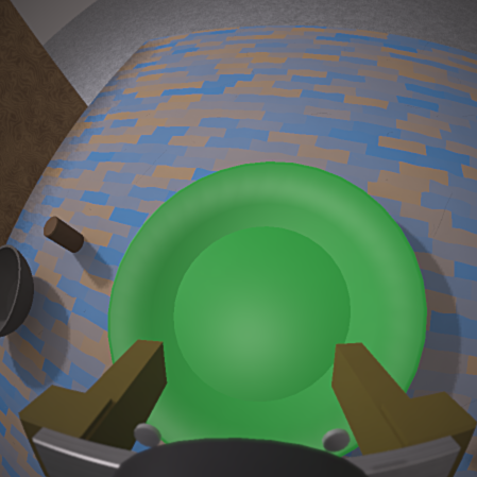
Determine the lateral and vertical displacement of the end effector required to align it with the cylinder at (63,235) in the end effector's frame. (in centimeters)

left 18.5 cm, up 5.2 cm

What distance is pixel (404,386) from the robot's fingertips? (in centimeters)

roughly 10.5 cm

Quick one: lateral offset from the jaws to the plate at (267,301)? (in centimeters)

right 1.1 cm

Side of the bowl at (3,293) with respect to the end effector: left or right?

left

